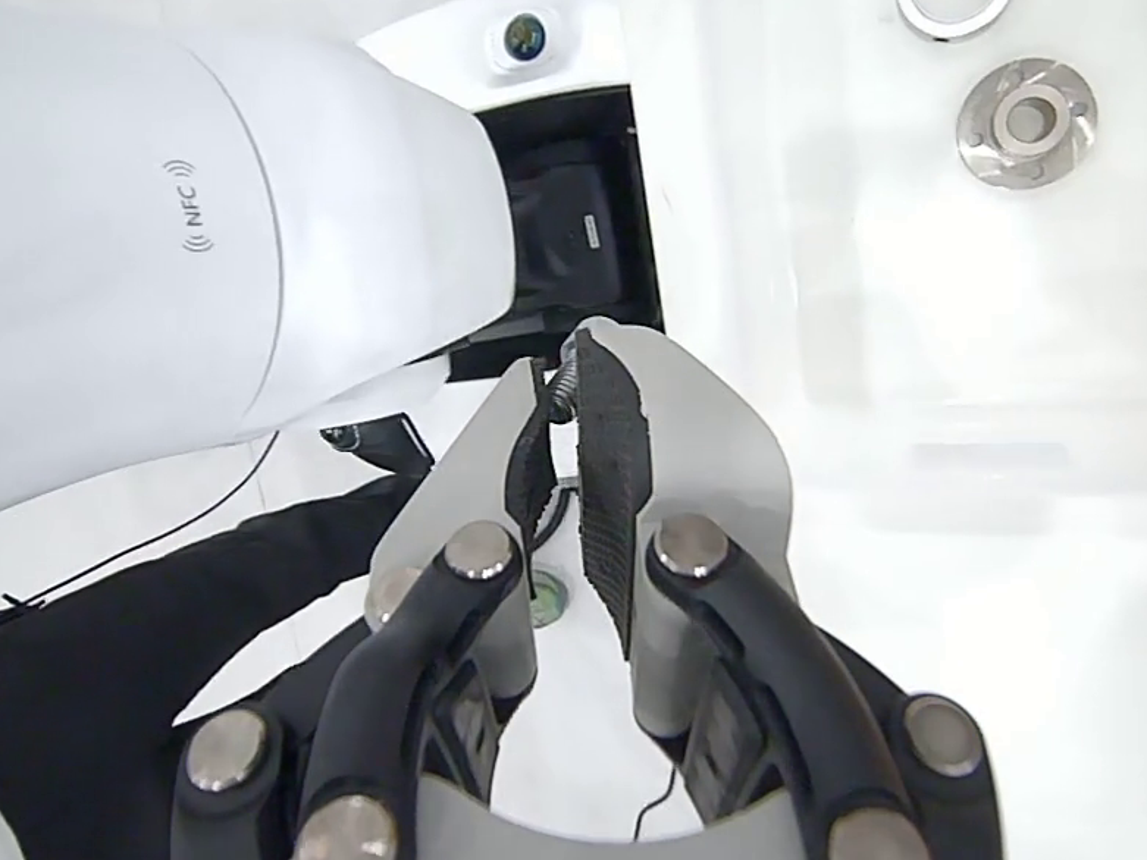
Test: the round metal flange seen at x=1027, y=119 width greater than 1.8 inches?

yep

